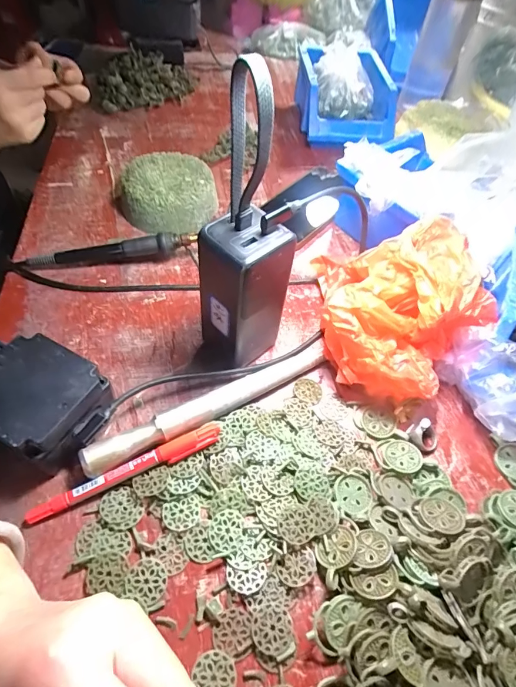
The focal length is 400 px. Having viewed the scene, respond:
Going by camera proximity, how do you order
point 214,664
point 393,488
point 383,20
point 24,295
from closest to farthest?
point 214,664 → point 393,488 → point 24,295 → point 383,20

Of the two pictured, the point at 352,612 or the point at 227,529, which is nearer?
the point at 352,612

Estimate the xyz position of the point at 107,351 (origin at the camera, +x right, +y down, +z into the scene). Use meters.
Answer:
(-0.136, 0.007, 0.363)

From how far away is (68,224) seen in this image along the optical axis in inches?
18.03

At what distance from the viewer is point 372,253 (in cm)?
37.4

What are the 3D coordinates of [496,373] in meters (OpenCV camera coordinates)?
(0.188, 0.023, 0.317)

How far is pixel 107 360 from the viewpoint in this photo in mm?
359

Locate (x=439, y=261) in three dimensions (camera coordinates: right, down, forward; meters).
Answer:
(0.156, -0.070, 0.344)

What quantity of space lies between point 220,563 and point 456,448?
0.21 m

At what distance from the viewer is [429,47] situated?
0.68 metres

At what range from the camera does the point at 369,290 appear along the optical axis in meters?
0.33

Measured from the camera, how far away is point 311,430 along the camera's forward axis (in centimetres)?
32.9

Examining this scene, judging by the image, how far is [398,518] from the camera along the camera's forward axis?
0.934 feet

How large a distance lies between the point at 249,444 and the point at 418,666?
165mm

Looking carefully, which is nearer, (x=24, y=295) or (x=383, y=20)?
(x=24, y=295)

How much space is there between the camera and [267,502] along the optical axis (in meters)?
0.29

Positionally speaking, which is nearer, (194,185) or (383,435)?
(383,435)

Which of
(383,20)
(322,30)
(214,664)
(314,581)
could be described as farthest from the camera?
(322,30)

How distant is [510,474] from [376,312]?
168mm

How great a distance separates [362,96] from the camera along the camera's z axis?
60.3cm

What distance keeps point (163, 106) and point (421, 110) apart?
0.40 meters

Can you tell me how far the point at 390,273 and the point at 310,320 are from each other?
9.1cm

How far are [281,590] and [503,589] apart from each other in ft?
0.46
